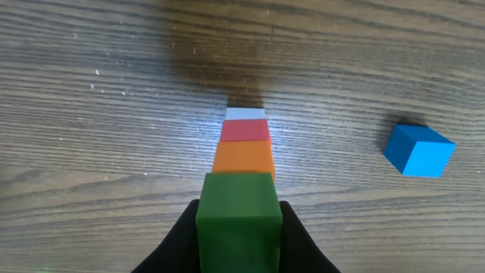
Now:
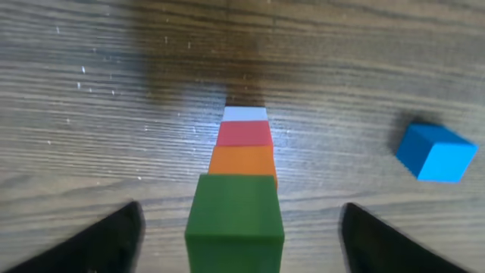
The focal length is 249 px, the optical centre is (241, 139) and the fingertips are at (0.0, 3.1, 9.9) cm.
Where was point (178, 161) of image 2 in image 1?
[182, 157]
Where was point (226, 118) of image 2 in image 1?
[228, 117]
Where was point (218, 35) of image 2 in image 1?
[221, 41]
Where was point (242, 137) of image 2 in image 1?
[243, 134]
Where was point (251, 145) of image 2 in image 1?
[252, 141]
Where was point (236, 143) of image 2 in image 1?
[238, 139]
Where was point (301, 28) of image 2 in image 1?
[297, 36]
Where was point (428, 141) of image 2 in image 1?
[412, 140]
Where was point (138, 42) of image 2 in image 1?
[147, 48]
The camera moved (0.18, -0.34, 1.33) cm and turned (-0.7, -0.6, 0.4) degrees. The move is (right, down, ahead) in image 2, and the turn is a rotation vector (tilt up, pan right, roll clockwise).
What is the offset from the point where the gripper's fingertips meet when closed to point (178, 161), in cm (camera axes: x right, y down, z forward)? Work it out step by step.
In image 1: (182, 157)
Lens distortion: small
Corrected for the turn = (182, 157) rotated by (0.7, 0.6, -0.4) degrees = (185, 154)
Shift in x = 185 - 178 = 7 px, too small to triangulate
Depth ≈ 17.7 cm
Right of the camera = (x - centre x) · depth / focal length = (178 - 241) · 17.7 / 249 = -4.5 cm
Down from the camera = (y - centre y) · depth / focal length = (161 - 139) · 17.7 / 249 = 1.6 cm
Offset = (right, down, depth) - fingertips = (-4.5, 1.6, 17.7) - (0.0, 3.1, 9.9) = (-4.5, -1.5, 7.8) cm
Is that point where the fingertips would close? no
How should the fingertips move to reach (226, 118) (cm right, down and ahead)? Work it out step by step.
In image 1: (228, 117)
Lens distortion: small
Corrected for the turn = (228, 117) rotated by (0.7, 0.6, -0.4) degrees = (230, 114)
Shift in x = 230 - 226 = 4 px, too small to triangulate
Depth ≈ 13.8 cm
Right of the camera = (x - centre x) · depth / focal length = (226 - 241) · 13.8 / 249 = -0.8 cm
Down from the camera = (y - centre y) · depth / focal length = (118 - 139) · 13.8 / 249 = -1.2 cm
Offset = (right, down, depth) - fingertips = (-0.8, -1.2, 13.8) - (0.0, 3.1, 9.9) = (-0.8, -4.3, 3.9) cm
Is that point where the fingertips would close? no
